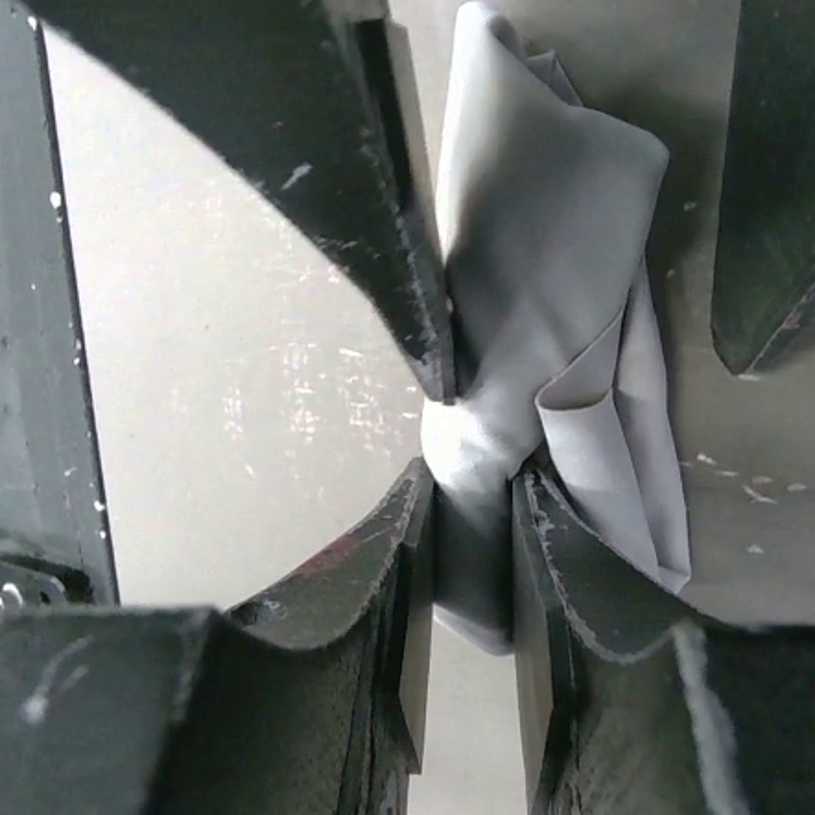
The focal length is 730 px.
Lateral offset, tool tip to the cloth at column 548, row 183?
Right 13 mm
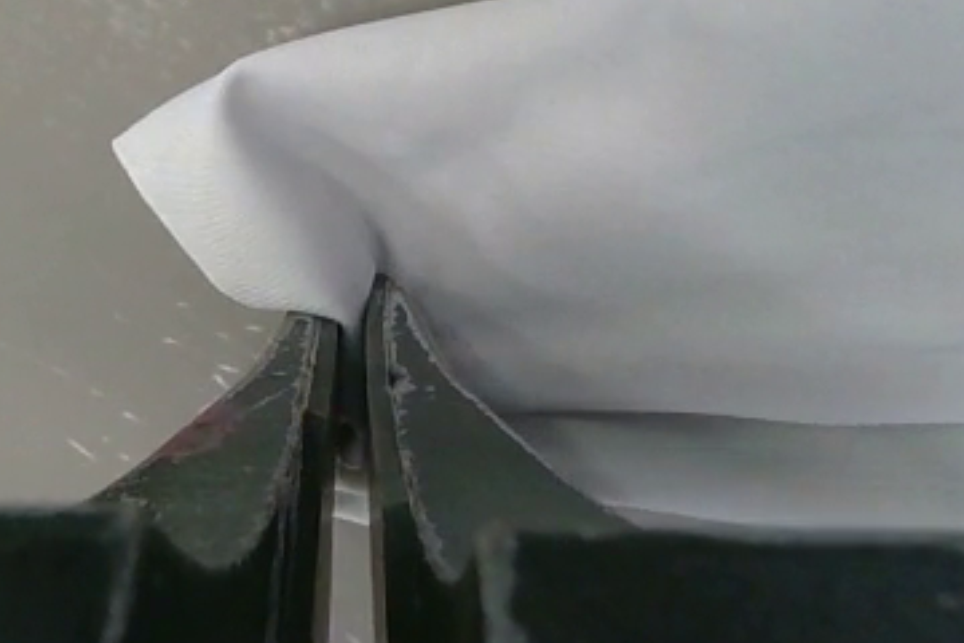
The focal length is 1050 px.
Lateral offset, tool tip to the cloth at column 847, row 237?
Right 62 mm
